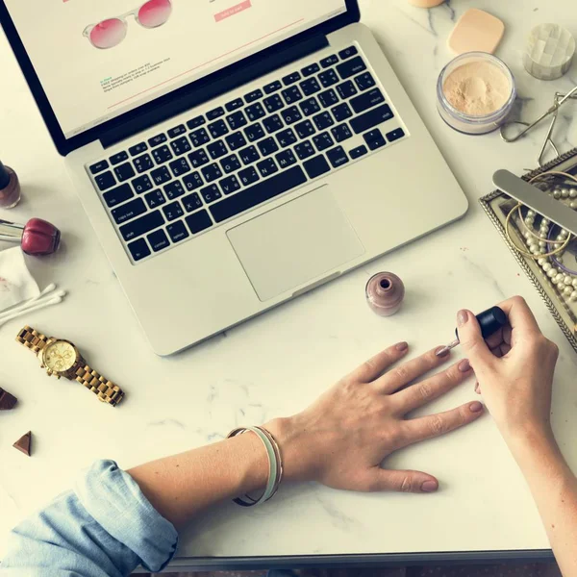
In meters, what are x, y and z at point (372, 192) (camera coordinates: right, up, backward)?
(0.10, 0.12, -0.83)

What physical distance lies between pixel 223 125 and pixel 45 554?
1.75ft

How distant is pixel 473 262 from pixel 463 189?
93mm

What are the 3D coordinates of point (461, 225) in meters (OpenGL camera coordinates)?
(0.21, 0.08, -0.84)

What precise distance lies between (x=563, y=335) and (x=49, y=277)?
637 millimetres

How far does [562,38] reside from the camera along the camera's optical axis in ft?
2.85

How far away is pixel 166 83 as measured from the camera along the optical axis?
2.75 feet

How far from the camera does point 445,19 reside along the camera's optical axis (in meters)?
0.92

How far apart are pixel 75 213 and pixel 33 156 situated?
0.35ft

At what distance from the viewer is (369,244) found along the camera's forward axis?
83 centimetres

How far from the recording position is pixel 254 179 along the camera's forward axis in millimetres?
839

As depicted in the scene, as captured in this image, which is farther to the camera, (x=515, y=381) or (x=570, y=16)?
(x=570, y=16)

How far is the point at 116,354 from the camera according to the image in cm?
85

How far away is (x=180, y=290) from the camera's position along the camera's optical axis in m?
0.82

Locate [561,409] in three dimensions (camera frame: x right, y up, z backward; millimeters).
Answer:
(311, -138, -780)

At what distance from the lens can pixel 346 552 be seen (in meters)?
0.76

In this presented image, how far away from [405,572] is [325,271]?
22.2 inches

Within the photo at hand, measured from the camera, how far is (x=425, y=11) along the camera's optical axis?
92 cm

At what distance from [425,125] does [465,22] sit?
154 mm

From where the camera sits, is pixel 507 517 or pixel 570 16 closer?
pixel 507 517
